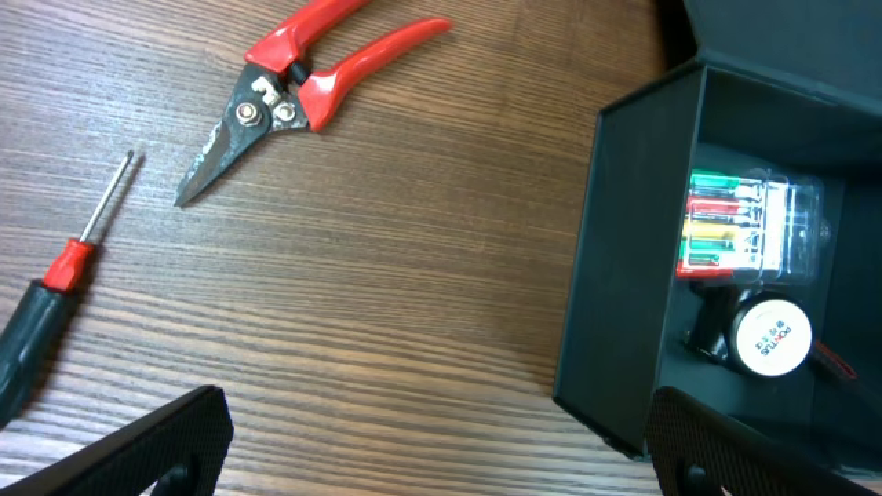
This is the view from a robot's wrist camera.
Looking at a transparency of this image from its reverse side, is the box at x=769, y=102 to the right or left? Format: JSON Answer: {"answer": "left"}
Which direction, right or left, would you tug the box at x=769, y=102 to get it farther from the middle of the image? Format: JSON Answer: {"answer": "right"}
